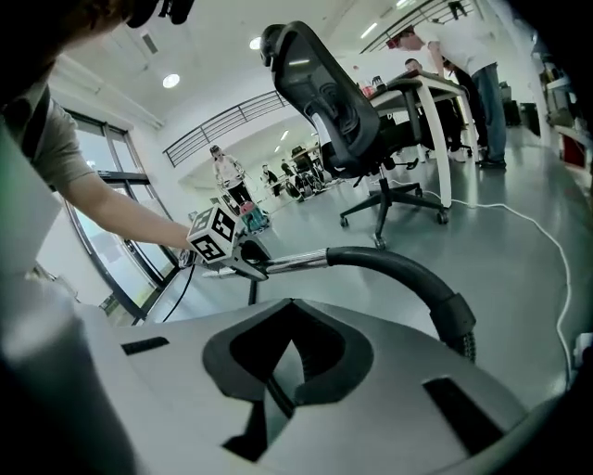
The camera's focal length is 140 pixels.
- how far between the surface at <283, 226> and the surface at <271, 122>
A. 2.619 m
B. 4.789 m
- B. 4.789 m
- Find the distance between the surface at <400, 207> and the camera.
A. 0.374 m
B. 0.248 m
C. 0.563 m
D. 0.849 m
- D. 0.849 m
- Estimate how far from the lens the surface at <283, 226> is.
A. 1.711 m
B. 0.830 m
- A. 1.711 m
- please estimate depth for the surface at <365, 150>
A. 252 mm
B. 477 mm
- B. 477 mm
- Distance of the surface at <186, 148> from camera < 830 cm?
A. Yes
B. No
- A. Yes
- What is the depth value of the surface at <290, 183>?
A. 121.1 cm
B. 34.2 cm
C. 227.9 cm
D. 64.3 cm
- C. 227.9 cm
